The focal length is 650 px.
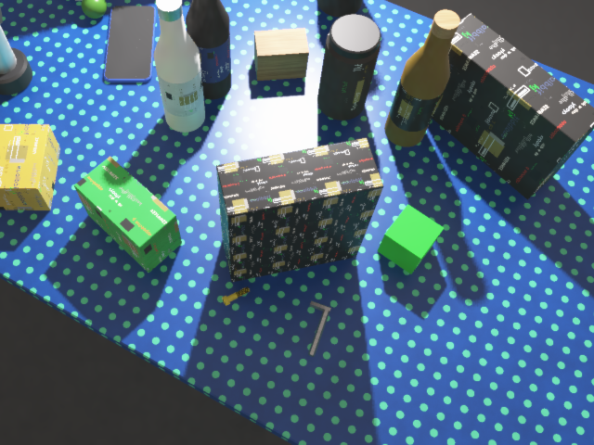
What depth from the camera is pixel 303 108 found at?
988 mm

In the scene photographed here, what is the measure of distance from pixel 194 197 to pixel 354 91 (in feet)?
0.886

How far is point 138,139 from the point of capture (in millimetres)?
944

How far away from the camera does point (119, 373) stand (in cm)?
143.6

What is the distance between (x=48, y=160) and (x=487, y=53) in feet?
1.989

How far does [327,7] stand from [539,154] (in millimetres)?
423

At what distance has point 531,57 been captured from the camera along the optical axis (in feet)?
6.304

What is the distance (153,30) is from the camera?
1026mm

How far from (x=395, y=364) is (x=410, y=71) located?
0.375 metres

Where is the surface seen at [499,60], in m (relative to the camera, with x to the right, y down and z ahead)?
(0.263, -0.210, 0.857)

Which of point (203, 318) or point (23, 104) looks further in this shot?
point (23, 104)

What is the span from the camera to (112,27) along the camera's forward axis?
1.023 metres

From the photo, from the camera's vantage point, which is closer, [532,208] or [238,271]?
[238,271]

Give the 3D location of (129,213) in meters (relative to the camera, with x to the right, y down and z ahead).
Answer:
(-0.209, -0.011, 0.796)

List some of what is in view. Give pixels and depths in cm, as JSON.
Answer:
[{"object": "bottle", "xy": [178, 69], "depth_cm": 82.9}, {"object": "box", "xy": [510, 108], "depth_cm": 85.6}]

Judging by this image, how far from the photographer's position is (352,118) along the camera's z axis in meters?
0.977

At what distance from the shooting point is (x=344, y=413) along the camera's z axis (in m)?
0.792
